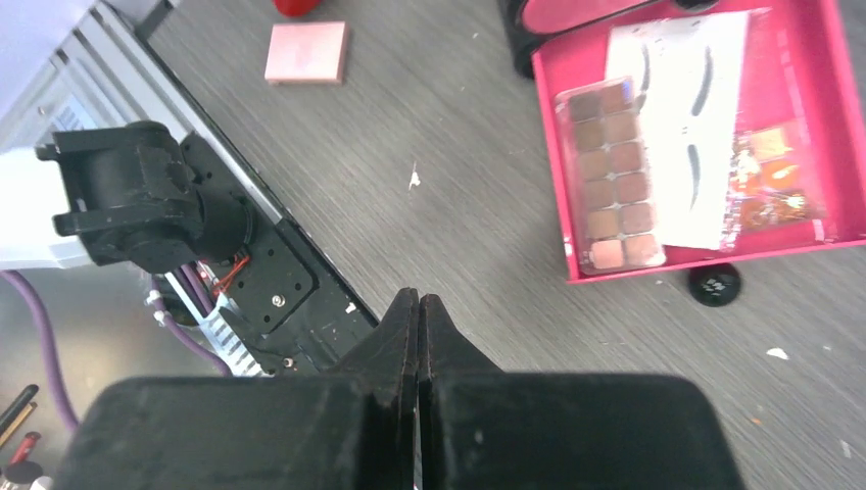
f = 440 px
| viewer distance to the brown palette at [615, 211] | 30.1 centimeters |
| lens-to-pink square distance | 38.9 centimeters |
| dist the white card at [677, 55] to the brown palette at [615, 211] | 11.2 centimeters |
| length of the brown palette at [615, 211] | 13.0 centimeters |
